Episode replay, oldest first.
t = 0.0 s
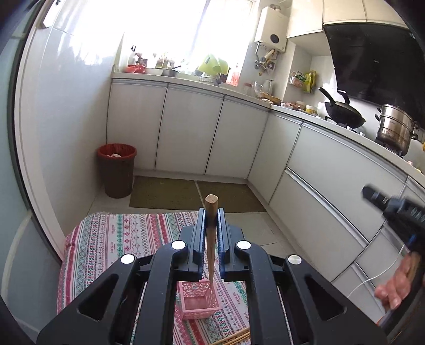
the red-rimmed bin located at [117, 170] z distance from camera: 81 cm.
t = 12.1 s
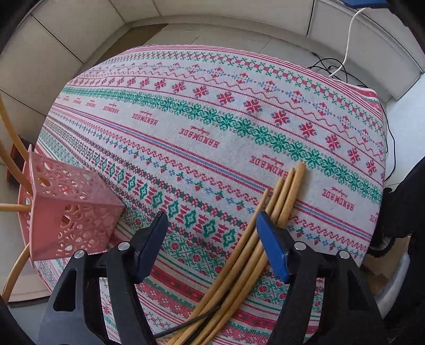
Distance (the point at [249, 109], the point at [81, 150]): 22 cm.
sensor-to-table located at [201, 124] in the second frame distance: 15 cm.
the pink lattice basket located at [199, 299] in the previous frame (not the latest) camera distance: 31 cm.
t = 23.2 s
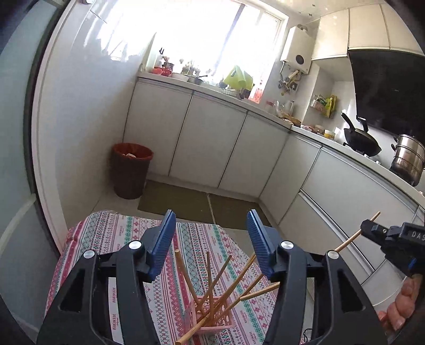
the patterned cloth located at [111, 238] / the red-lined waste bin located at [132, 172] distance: 53 cm.
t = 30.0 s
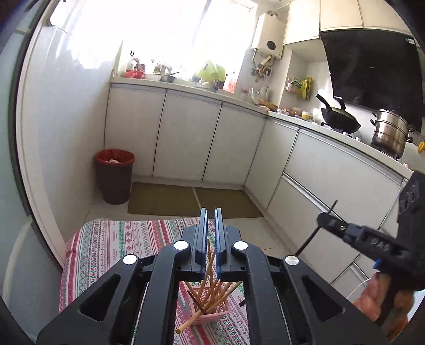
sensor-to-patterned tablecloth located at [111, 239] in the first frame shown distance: 40 cm.
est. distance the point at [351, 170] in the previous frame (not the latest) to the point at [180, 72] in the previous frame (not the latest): 155 cm.
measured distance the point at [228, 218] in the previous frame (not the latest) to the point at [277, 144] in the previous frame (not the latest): 66 cm.
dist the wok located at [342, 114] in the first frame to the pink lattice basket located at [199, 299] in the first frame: 112 cm.
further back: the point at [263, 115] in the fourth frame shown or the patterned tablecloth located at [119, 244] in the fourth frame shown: The point at [263, 115] in the fourth frame shown.
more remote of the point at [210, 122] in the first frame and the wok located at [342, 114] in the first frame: The point at [210, 122] in the first frame.
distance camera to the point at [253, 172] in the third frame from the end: 13 cm.
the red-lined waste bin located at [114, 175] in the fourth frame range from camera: 80 cm.
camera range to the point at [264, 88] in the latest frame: 149 cm.
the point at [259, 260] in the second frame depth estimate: 11 cm.
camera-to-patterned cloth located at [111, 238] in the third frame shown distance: 37 cm.
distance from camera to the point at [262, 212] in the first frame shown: 116 cm.
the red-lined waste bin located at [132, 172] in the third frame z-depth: 84 cm.
